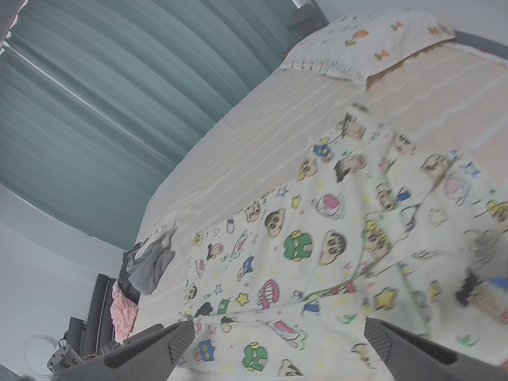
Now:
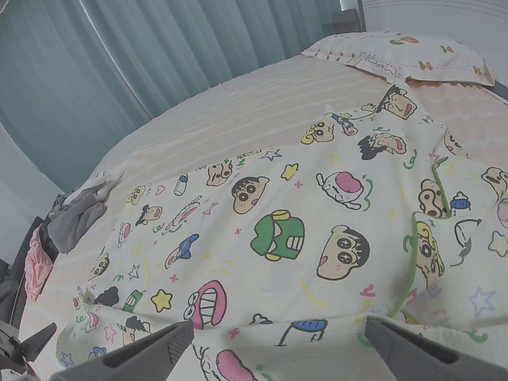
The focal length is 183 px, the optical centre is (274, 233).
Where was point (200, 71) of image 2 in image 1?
[200, 111]
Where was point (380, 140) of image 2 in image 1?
[345, 164]
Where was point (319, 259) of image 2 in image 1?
[319, 254]
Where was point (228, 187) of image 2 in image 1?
[261, 221]
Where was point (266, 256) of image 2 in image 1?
[293, 259]
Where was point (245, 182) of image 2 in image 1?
[271, 215]
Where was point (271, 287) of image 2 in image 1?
[299, 275]
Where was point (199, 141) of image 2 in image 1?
[228, 185]
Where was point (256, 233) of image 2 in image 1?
[285, 248]
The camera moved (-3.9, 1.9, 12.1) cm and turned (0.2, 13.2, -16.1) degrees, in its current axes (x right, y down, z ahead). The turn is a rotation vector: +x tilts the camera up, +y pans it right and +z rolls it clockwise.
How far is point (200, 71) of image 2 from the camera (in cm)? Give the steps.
Match in image 1: (200, 111)
Lens distortion: too large to triangulate
Estimated depth ≈ 97.1 cm
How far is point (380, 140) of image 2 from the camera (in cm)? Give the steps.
Match in image 1: (345, 164)
Lens distortion: too large to triangulate
Estimated depth ≈ 16.9 cm
